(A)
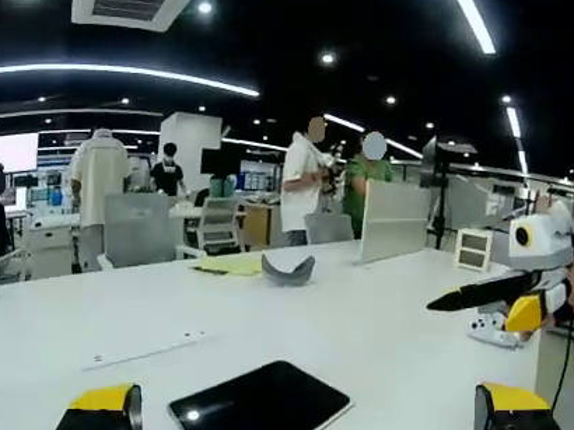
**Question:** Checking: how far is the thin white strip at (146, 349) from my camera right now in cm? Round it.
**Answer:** Somewhere near 46 centimetres.

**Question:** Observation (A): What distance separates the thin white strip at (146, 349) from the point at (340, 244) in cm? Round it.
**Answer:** It comes to 134 centimetres.

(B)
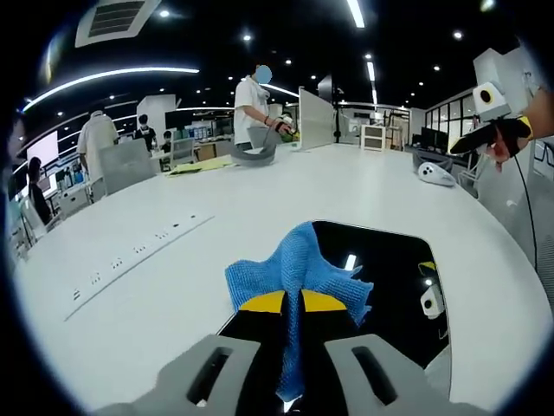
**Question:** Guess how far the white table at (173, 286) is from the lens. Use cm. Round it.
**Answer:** Around 14 centimetres.

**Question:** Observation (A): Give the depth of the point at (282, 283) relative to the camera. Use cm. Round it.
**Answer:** Around 89 centimetres.

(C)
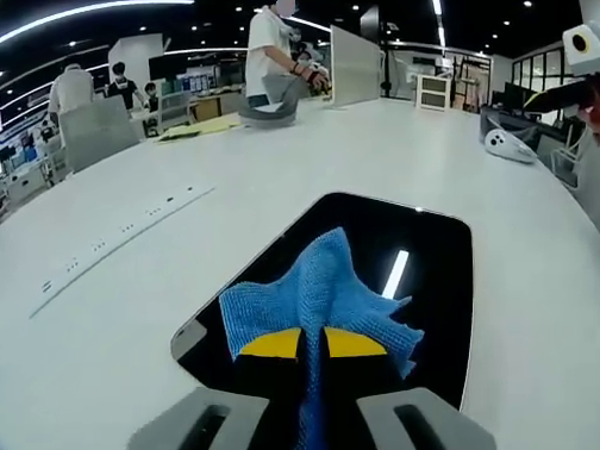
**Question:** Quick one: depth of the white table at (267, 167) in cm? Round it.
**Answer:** Looks like 37 centimetres.

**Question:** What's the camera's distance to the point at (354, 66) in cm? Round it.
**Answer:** It's 100 centimetres away.

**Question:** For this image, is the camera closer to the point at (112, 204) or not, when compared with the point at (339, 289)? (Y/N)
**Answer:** N.

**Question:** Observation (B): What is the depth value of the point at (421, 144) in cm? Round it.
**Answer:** The camera is 257 centimetres from the point at (421, 144).

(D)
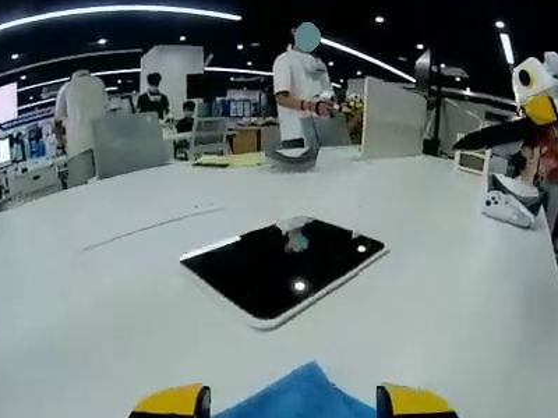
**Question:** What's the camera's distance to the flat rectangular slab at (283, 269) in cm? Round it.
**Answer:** It's 32 centimetres away.

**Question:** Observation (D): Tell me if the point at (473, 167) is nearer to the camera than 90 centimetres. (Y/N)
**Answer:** N.

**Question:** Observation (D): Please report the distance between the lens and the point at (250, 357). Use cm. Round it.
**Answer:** Maybe 20 centimetres.

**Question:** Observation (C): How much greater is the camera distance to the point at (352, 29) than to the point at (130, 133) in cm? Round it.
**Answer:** Something like 334 centimetres.

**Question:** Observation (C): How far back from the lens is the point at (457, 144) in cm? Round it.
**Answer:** Roughly 48 centimetres.

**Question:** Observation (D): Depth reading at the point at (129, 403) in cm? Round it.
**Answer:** 15 centimetres or so.

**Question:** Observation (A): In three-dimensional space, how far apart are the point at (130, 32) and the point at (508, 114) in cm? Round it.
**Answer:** I get 514 centimetres.

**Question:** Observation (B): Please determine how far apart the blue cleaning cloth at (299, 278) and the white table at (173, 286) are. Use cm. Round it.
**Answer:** roughly 12 centimetres

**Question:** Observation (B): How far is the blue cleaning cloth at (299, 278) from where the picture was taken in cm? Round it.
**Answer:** That's 12 centimetres.

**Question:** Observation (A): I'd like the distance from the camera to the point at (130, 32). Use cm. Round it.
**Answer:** The depth is 273 centimetres.

